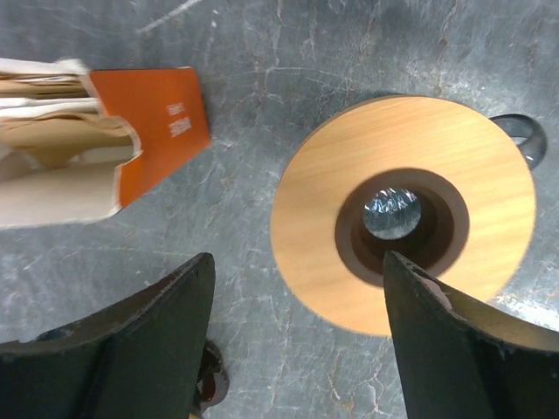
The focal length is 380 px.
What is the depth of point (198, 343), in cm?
12.3
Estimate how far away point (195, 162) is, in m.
0.272
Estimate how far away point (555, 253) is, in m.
0.296
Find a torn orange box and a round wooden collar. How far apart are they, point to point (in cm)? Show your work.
Torn orange box: at (37, 205), depth: about 15.4 cm
Round wooden collar: at (412, 143), depth: about 15.8 cm
Offset across the image: about 15.7 cm
Depth offset = 15.8 - 15.4 = 0.4 cm
Distance = sqrt(offset across the image^2 + depth offset^2) = sqrt(15.7^2 + 0.4^2) = 15.7 cm
